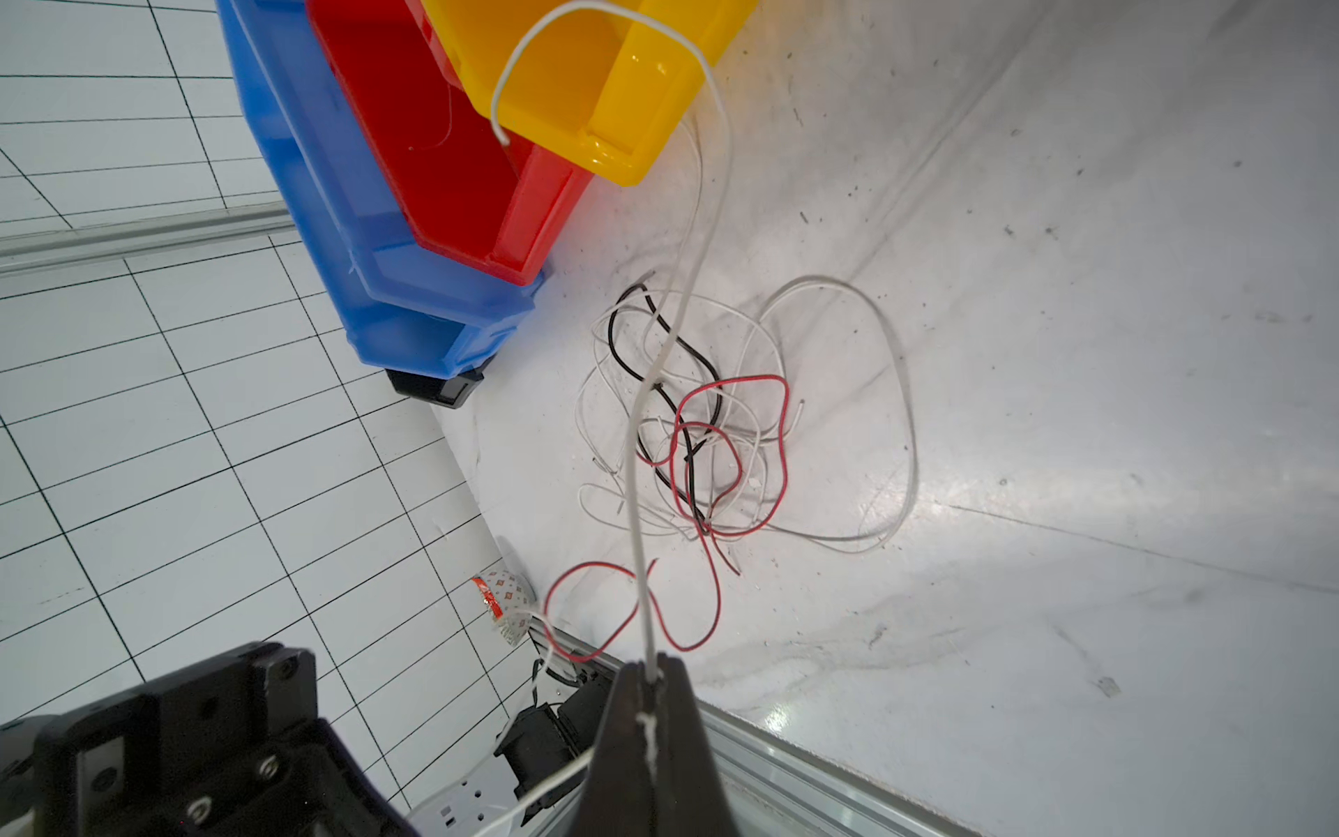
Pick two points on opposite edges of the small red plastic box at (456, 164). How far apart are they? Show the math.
Actual size ≈ 18.0 cm
Opposite edges: (316, 35), (549, 249)
Size in pixels = sqrt((549 - 316)^2 + (249 - 35)^2) = 316 px
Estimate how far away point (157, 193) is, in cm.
60.4
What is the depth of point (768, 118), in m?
0.177
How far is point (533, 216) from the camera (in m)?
0.251
